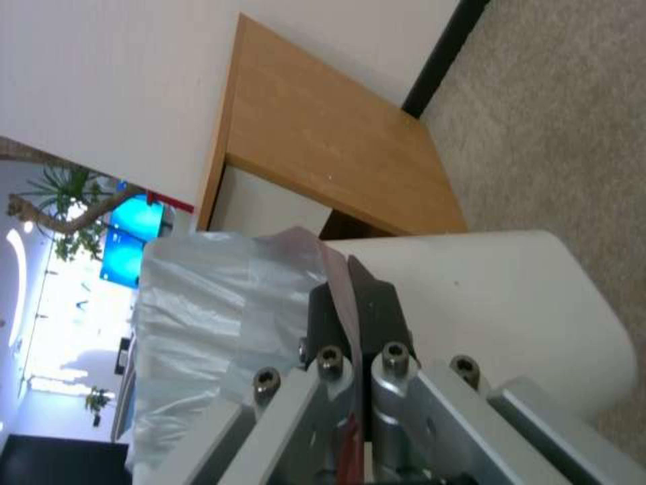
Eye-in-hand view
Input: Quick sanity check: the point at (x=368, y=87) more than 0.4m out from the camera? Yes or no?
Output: yes
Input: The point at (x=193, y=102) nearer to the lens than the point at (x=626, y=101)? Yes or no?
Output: no
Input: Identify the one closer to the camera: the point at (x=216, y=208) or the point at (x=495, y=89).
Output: the point at (x=216, y=208)
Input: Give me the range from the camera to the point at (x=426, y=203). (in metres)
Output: 0.572m
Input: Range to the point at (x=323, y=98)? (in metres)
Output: 0.587m
